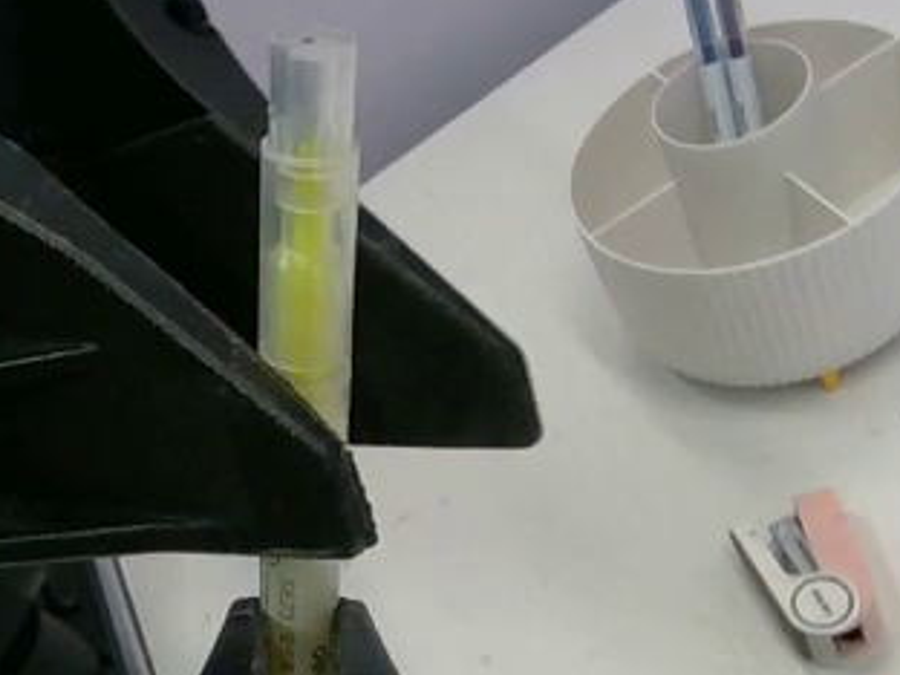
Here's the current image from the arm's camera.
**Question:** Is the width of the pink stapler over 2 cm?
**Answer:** Yes.

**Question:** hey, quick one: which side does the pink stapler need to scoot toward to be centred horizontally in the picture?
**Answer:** Left.

